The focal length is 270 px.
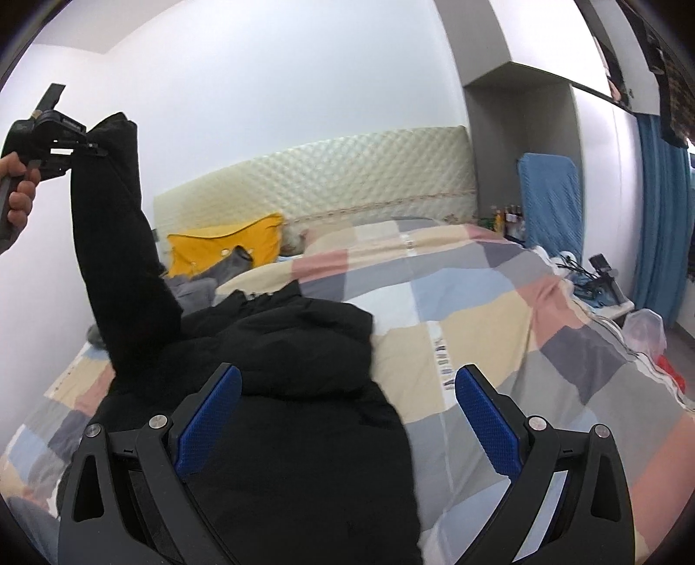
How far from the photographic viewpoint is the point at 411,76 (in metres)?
1.008

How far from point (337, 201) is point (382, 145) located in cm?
34.0

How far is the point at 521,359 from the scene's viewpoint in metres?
0.350

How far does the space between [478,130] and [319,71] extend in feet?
2.815

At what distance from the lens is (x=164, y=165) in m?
1.179

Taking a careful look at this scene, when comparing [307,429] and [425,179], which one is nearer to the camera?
[307,429]

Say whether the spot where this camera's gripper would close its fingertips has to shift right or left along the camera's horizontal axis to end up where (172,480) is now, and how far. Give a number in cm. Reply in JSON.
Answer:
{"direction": "left", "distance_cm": 4.3}

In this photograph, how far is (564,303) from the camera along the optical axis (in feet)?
1.476

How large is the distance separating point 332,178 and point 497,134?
905mm

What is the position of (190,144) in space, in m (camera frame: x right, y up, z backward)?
(-0.861, 0.812, -1.142)

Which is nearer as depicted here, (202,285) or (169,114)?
(202,285)

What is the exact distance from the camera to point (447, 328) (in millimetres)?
503

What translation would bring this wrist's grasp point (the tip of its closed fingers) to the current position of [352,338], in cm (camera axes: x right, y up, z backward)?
(1.3, -4.1, -29.5)

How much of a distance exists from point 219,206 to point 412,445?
130.7 cm

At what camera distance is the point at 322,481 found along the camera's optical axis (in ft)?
0.773

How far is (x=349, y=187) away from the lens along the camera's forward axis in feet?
3.820

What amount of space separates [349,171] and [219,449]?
1.163 m

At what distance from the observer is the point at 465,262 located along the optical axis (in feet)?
2.314

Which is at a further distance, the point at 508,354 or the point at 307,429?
the point at 508,354

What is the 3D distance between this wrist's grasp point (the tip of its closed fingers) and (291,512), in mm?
206

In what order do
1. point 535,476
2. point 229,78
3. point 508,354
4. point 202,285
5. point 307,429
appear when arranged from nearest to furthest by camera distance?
point 535,476, point 307,429, point 508,354, point 202,285, point 229,78

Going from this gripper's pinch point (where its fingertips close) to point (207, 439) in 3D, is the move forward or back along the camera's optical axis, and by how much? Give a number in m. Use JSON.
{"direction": "back", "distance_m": 0.057}

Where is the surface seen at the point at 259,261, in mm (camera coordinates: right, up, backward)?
(-344, 115, -1047)

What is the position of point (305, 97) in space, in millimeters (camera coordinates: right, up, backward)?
(-196, 958, -1067)

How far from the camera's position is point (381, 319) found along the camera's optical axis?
1.889 feet

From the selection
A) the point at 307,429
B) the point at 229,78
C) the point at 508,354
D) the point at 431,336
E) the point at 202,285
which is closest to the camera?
the point at 307,429

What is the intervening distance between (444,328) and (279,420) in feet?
1.175
